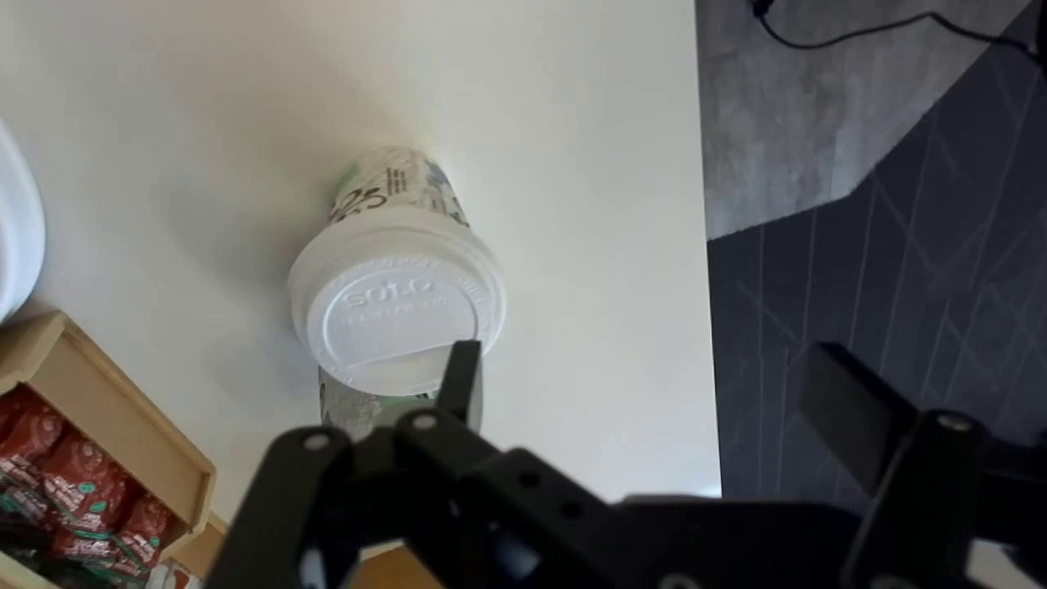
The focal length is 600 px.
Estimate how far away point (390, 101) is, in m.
0.311
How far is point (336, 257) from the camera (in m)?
0.225
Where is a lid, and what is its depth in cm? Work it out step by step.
Location: (394, 281)
Opposite edges: (315, 358), (475, 237)
Span in pixels = sqrt((475 - 315)^2 + (358 - 237)^2) = 201 px
Physical span ≈ 8.0 cm
Distance = focal length * physical span / span in pixels = 600 * 8.0 / 201 = 23.9 cm
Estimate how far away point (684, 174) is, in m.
0.375
